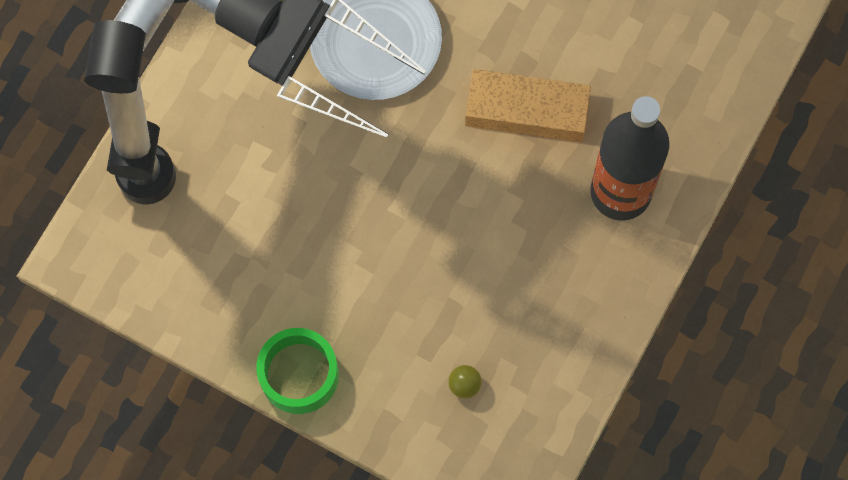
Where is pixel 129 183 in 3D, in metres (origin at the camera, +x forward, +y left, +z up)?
(2.348, 0.356, 0.068)

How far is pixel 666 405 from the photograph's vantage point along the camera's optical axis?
3027 mm

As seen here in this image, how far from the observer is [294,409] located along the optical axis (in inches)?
89.65

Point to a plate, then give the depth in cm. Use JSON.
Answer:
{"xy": [368, 62], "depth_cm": 241.9}

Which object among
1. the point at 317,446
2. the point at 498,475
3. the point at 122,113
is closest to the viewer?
the point at 122,113

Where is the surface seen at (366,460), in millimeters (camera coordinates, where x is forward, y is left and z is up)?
(2291, 68, -260)

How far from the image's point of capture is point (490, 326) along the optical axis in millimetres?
2332

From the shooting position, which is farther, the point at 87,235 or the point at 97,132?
the point at 97,132

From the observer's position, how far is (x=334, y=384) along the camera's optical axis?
2.284 meters

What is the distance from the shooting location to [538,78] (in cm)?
237.5

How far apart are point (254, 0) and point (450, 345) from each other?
534 mm

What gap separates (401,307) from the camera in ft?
7.676

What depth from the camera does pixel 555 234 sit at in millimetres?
2362

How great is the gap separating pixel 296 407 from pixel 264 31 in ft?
1.580

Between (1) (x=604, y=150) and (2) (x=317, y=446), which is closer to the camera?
(1) (x=604, y=150)

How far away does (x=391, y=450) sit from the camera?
229.3 cm

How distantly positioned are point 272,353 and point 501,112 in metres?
0.404

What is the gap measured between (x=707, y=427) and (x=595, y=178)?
0.836 m
